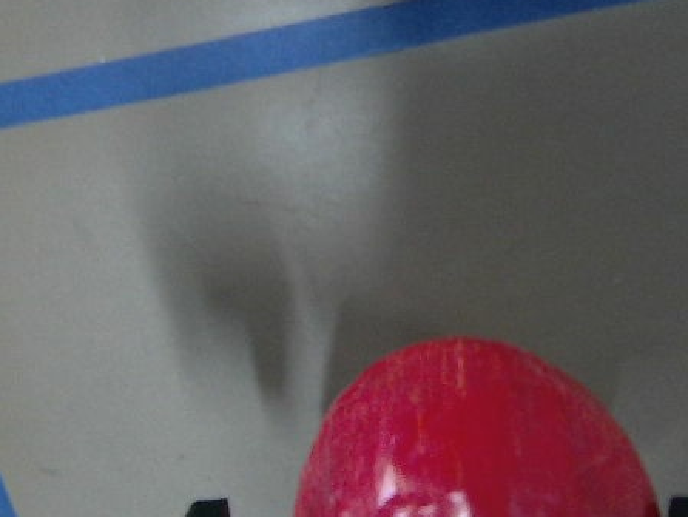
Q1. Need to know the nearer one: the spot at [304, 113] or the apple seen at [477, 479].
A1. the apple seen at [477, 479]

